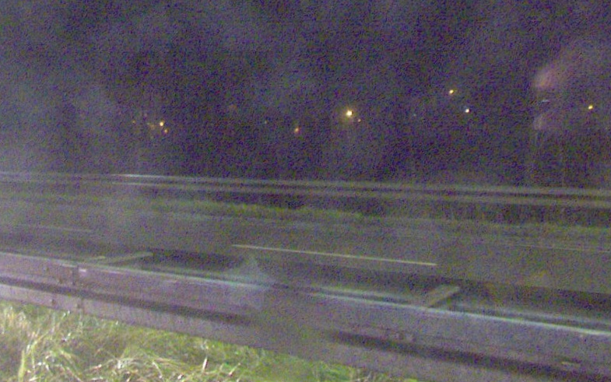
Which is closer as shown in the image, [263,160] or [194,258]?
[194,258]

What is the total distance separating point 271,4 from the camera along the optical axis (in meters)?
33.5

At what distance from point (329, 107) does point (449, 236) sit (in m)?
19.4

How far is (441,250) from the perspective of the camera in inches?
457

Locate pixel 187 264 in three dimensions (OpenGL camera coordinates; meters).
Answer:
(-1.41, -0.85, -9.23)

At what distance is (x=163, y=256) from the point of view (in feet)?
32.7

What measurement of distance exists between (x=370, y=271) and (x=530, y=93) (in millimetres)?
14162

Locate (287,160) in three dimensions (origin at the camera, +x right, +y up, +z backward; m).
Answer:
(-0.90, 1.41, -37.79)

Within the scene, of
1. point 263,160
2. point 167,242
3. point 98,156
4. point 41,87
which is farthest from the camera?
point 41,87

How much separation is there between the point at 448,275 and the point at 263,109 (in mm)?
28291

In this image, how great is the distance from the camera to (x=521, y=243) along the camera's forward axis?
13.0 meters

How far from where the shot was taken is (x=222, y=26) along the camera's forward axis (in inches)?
1357

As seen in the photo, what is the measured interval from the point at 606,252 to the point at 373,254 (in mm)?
3905

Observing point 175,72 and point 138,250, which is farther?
point 175,72

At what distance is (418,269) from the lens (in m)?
9.56

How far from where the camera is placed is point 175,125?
160 feet

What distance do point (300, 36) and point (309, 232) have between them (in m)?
20.2

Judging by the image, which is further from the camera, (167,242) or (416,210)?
(416,210)

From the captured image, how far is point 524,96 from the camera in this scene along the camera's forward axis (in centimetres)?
2254

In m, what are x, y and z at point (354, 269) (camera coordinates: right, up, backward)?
(0.52, -0.87, -9.22)

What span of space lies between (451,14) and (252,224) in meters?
15.6

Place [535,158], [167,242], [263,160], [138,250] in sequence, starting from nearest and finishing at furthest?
1. [138,250]
2. [167,242]
3. [535,158]
4. [263,160]

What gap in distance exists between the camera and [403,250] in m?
11.6
